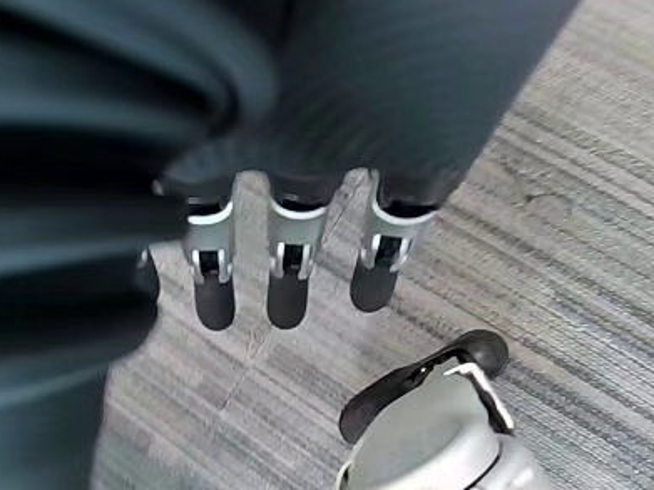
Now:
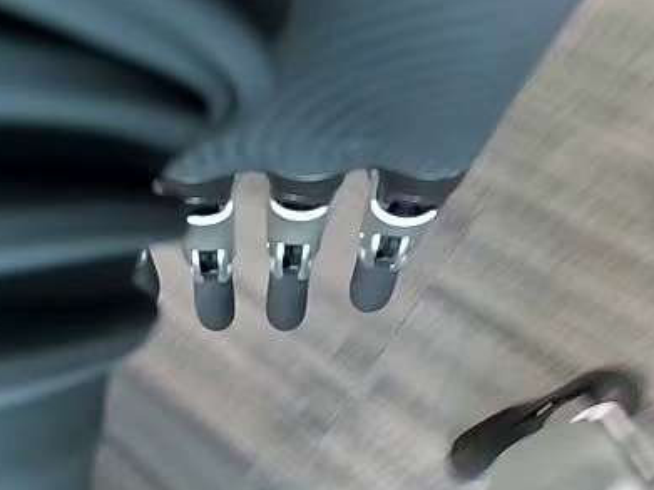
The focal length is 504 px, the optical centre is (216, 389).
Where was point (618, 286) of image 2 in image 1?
[481, 252]
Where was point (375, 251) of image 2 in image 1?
on the gripper
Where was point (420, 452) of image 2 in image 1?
[318, 419]
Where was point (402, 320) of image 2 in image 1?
hidden
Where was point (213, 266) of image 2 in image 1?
on the gripper
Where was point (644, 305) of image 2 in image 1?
[504, 268]
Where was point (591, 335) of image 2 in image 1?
[460, 298]
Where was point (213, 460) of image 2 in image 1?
[107, 442]
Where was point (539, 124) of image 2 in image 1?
hidden
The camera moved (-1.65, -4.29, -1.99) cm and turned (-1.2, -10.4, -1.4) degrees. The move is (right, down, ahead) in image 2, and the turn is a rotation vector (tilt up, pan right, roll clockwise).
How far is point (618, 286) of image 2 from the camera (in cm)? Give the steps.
Same point in image 1: (481, 252)
Lens distortion: small
Corrected for the turn = (481, 252) rotated by (1.2, 10.4, 1.4) degrees = (618, 231)
Parallax in y = 231 − 286 = -55 px
Pixels from centre = 231 − 389 = -158 px
Depth = (focal length × move down − pixels from centre × move ahead) / parallax = (504 × (-4.29) − (-158) × (-1.99)) / (-55) = (-2162.16 − 314.42) / (-55) = -2476.58 / (-55) = 45.0 cm
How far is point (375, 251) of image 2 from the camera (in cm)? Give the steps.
Same point in image 1: it moves with the camera, so can't triangulate
Depth by eye ≈ 15.6 cm
